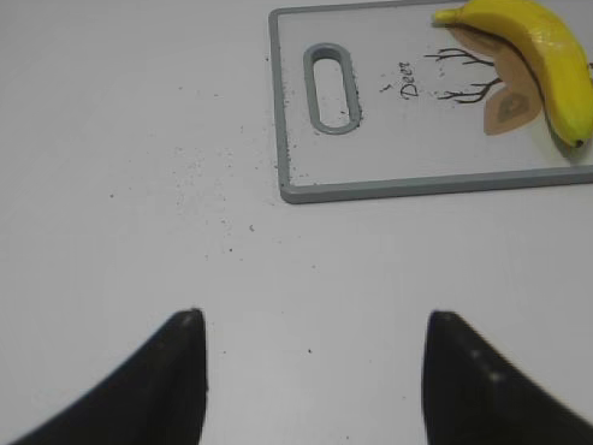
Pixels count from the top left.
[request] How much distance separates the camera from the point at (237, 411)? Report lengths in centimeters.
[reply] 33.3 centimeters
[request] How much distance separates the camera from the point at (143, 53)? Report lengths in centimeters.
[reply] 52.9 centimeters
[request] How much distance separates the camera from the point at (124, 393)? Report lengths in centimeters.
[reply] 8.6 centimeters
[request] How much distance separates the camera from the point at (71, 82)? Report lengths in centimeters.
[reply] 51.1 centimeters
